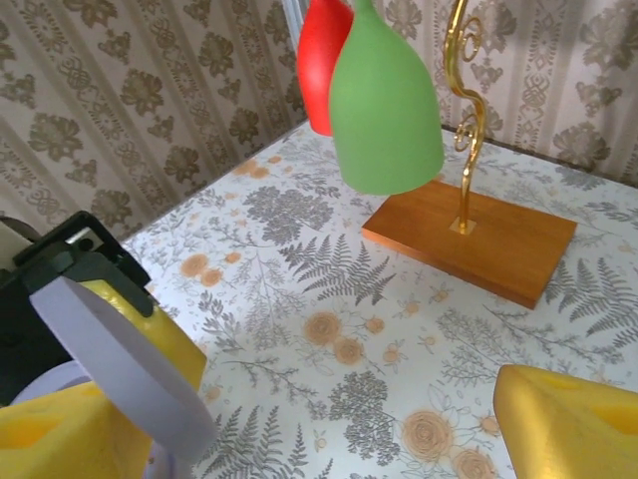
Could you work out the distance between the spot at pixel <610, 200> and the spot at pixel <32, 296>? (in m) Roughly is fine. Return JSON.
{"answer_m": 0.56}

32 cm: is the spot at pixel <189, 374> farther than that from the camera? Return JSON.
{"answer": false}

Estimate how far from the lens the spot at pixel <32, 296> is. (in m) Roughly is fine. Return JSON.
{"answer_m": 0.09}

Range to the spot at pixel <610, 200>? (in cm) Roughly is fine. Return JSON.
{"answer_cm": 46}

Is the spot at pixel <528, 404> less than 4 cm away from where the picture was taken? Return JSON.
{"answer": false}

